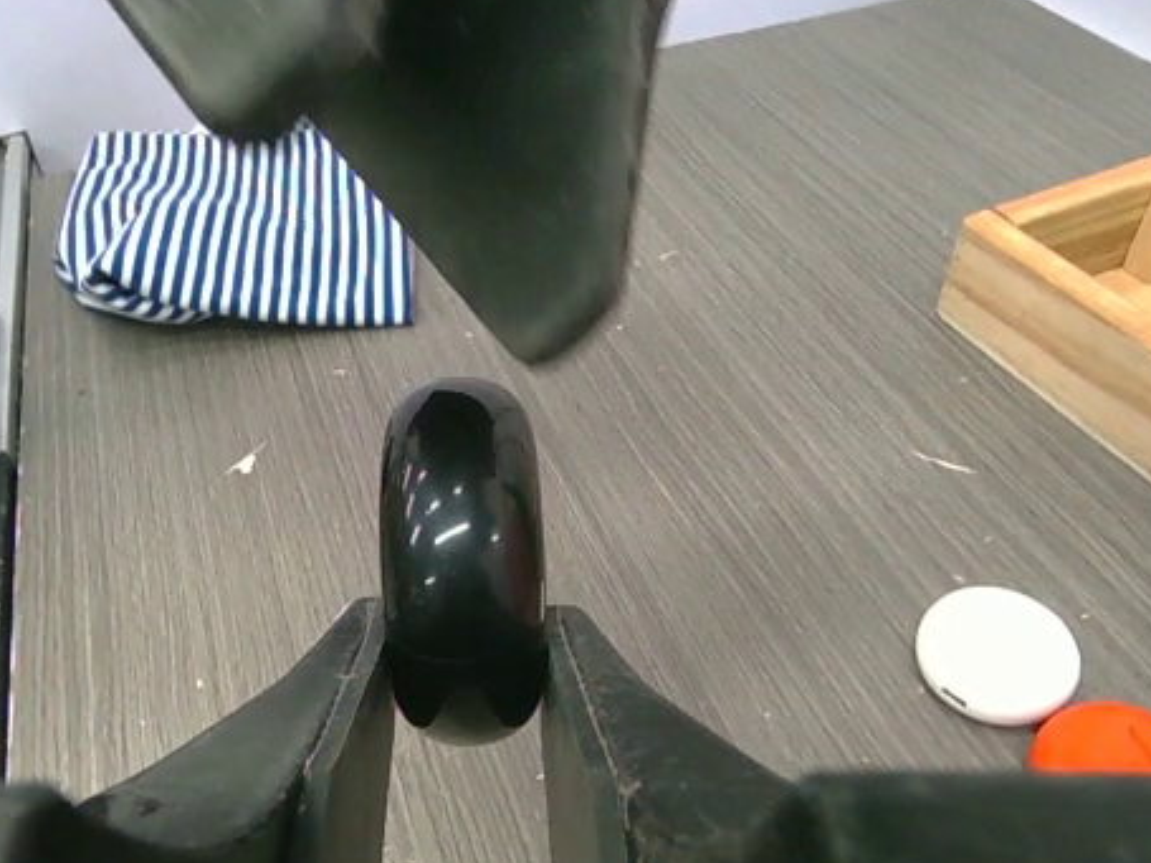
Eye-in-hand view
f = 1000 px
how wide the white disc at <997, 656> is? (Unit: centimetres)
4.9
Distance between the red disc at <1106, 735> and the white disc at <997, 656> please
(Unit: centimetres)
3.8
